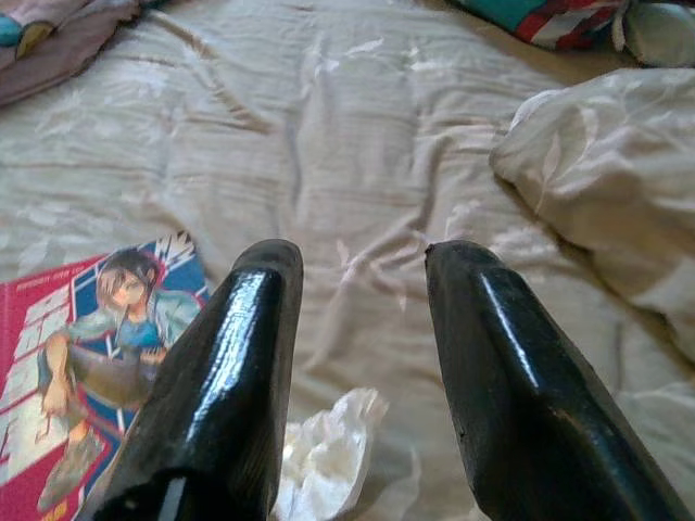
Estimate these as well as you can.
**Question:** depth check: the book at <99, 346> beyond the tissue at <327, 444>? Reply YES or NO.
**Answer:** YES

**Question:** What's the depth of the spot at pixel <87, 479> in this frame, in centimetres? Use a full sentence.
**Answer:** The spot at pixel <87, 479> lies at roughly 24.0 cm from the camera.

**Question:** What depth would a depth sensor at the camera report for the spot at pixel <557, 41>, in centimetres? Use a full sentence.
**Answer:** The distance from the camera to the spot at pixel <557, 41> is 61.1 cm.

**Question:** From the camera's point of view, which is nearer: the spot at pixel <369, 25> or the spot at pixel <687, 213>? Use a full sentence.
**Answer:** Depth-wise, of the spot at pixel <369, 25> and the spot at pixel <687, 213>, the nearer is the spot at pixel <687, 213>.

**Question:** Please determine whether the spot at pixel <387, 151> is closer to the camera than the spot at pixel <320, 38>. Reply YES or NO.
**Answer:** YES

**Question:** For this image, determine the depth of the spot at pixel <394, 338>. Measure in centimetres. Use a full sentence.
**Answer:** From the viewpoint of this photo, the spot at pixel <394, 338> is 32.6 cm away.

